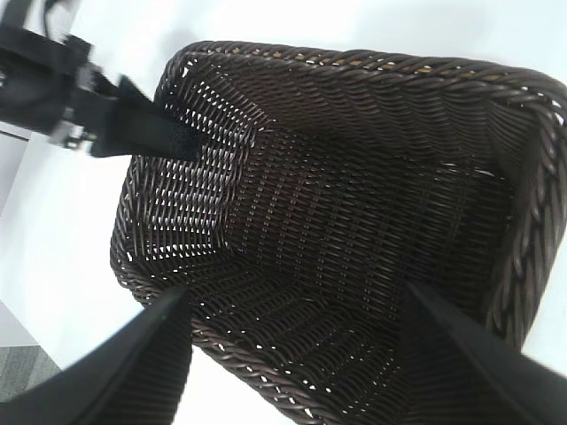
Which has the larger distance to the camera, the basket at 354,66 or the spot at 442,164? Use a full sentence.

Of the basket at 354,66 and the spot at 442,164, the one farther from the camera is the spot at 442,164.

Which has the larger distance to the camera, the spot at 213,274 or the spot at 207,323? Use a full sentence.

Of the spot at 213,274 and the spot at 207,323, the one farther from the camera is the spot at 213,274.

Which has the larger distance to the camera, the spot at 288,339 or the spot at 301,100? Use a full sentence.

Of the spot at 288,339 and the spot at 301,100, the one farther from the camera is the spot at 301,100.

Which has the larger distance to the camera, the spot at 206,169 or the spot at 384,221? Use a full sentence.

Of the spot at 206,169 and the spot at 384,221, the one farther from the camera is the spot at 206,169.

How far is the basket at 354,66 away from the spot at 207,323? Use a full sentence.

The Euclidean distance from the basket at 354,66 to the spot at 207,323 measures 17.5 centimetres.

